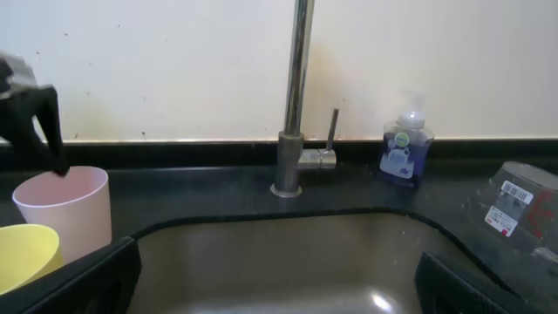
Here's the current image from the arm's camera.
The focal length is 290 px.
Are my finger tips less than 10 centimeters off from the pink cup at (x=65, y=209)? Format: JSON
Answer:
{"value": false}
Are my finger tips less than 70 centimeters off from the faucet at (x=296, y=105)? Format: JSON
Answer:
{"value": true}
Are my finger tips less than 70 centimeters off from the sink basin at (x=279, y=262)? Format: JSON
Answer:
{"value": true}
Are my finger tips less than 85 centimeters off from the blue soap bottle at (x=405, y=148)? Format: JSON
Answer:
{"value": true}
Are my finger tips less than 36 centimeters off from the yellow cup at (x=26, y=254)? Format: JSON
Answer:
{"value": true}
